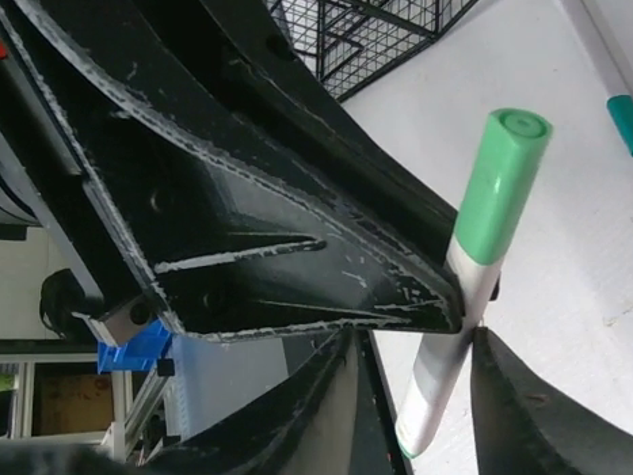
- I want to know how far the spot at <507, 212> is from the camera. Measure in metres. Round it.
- 0.11 metres.
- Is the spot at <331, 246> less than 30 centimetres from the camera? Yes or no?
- Yes.
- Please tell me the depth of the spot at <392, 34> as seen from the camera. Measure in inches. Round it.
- 18 inches.
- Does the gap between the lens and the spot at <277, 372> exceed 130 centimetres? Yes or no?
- No.
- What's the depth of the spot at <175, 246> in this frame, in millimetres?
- 161 millimetres.
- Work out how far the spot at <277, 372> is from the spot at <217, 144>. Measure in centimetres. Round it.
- 50 centimetres.
